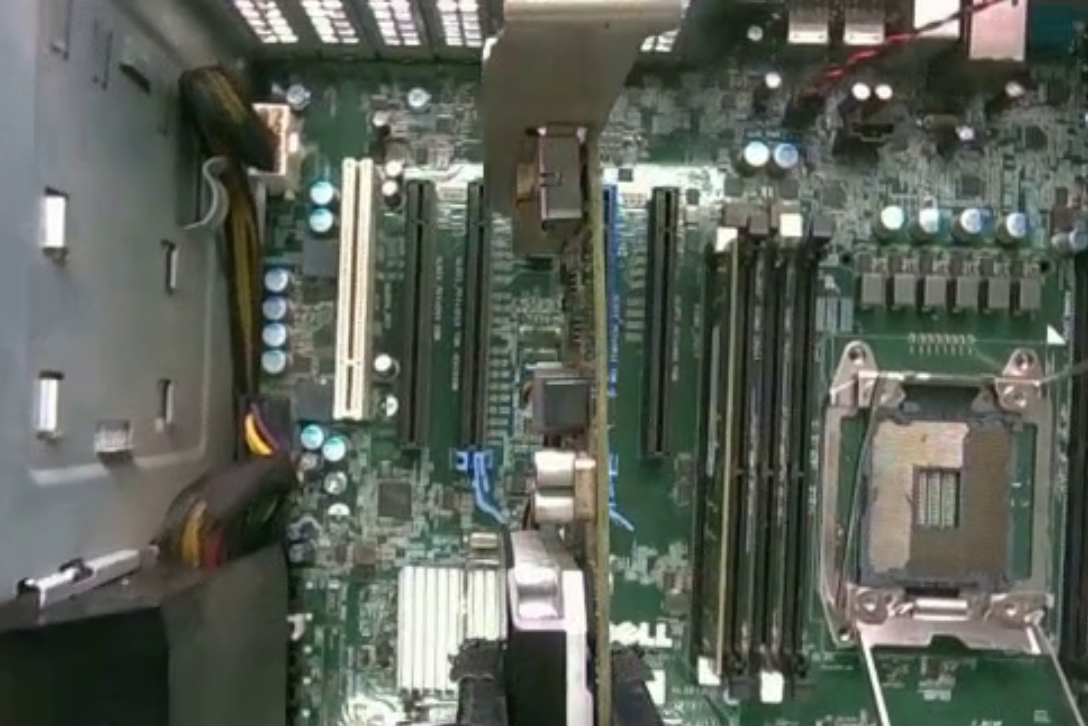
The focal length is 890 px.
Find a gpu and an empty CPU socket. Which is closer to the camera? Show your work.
Gpu: pixel (549, 704), depth ≈ 12.7 cm
Empty CPU socket: pixel (943, 500), depth ≈ 29.5 cm
Depths: 12.7 < 29.5
Closer: gpu
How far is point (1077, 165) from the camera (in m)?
0.30
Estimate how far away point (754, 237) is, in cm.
28.1
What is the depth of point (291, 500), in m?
0.30
